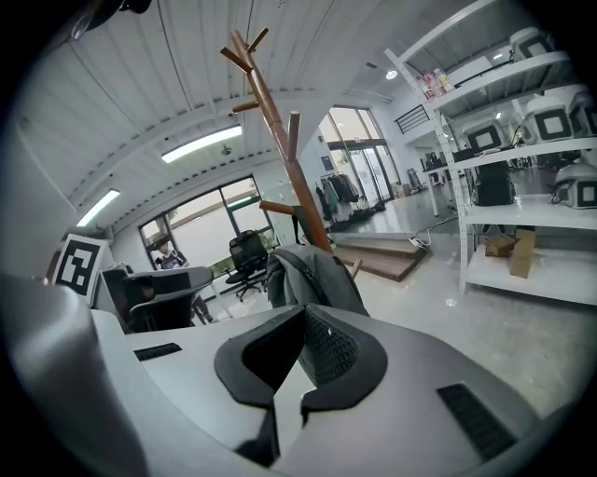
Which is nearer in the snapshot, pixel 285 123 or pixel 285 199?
pixel 285 123

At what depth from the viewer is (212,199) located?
3.165 m

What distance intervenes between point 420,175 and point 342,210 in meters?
4.882

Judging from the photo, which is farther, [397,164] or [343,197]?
[397,164]

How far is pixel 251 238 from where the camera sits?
2.727 meters

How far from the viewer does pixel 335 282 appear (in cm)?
19.5

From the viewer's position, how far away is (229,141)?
2170mm

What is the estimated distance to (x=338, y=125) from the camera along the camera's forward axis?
4.249 m

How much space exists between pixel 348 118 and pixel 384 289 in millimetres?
6080

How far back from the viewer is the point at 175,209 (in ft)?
9.433

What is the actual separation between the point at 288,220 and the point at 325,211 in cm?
108.8

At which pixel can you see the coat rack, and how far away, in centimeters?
[279, 129], 24.7 centimeters

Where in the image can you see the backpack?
(312,271)

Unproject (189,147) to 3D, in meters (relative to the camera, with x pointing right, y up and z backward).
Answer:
(-1.552, 1.221, -1.416)

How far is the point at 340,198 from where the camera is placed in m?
3.556

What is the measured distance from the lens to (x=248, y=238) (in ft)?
8.871

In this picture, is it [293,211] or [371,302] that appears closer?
[293,211]

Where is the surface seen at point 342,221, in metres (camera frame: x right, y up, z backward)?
(1.054, 0.426, -3.710)

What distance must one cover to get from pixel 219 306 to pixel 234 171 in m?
3.116
